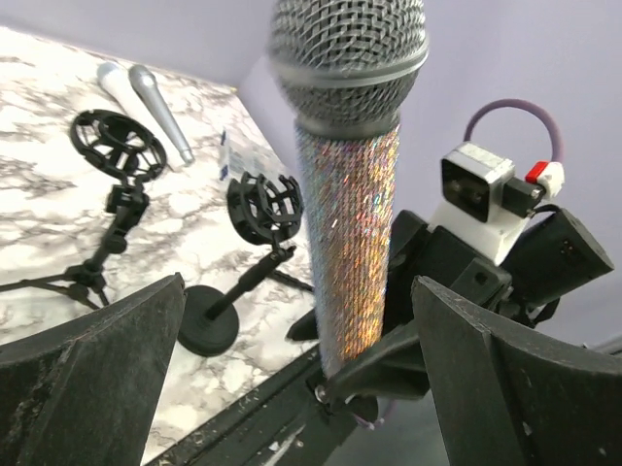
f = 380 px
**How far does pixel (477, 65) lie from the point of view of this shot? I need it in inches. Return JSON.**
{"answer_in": 30.9}

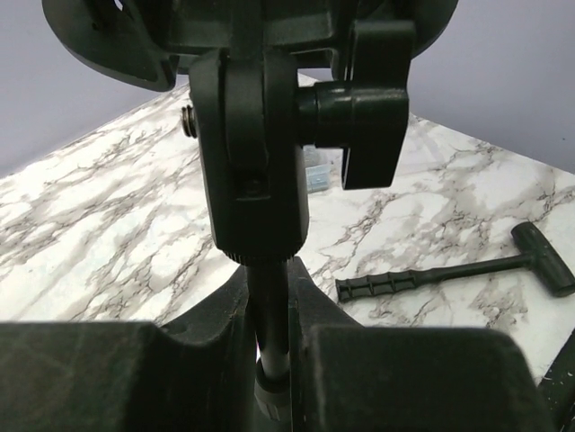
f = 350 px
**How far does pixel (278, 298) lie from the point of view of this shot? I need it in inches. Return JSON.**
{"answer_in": 3.9}

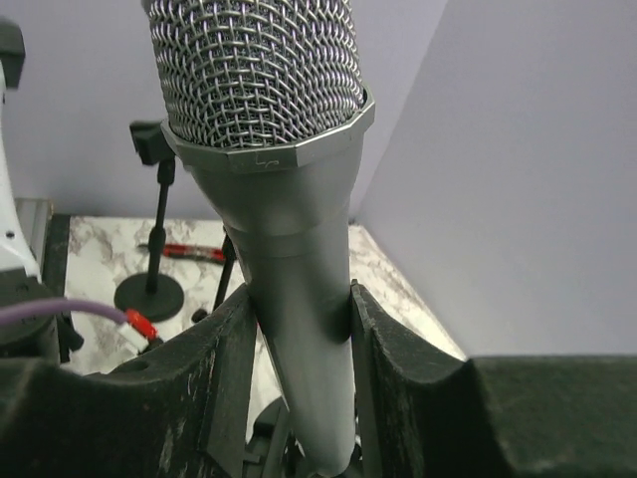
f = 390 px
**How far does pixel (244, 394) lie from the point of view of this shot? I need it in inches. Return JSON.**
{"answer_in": 4.4}

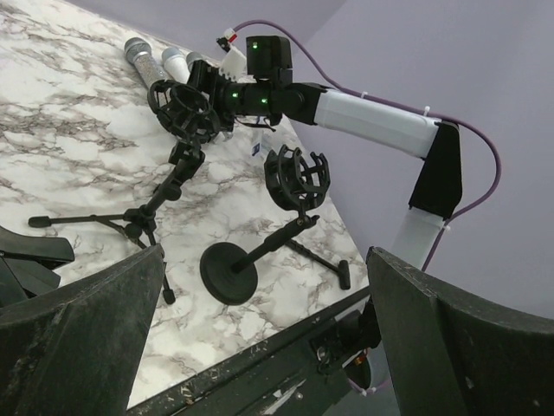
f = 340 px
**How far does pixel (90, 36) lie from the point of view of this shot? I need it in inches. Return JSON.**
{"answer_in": 25.0}

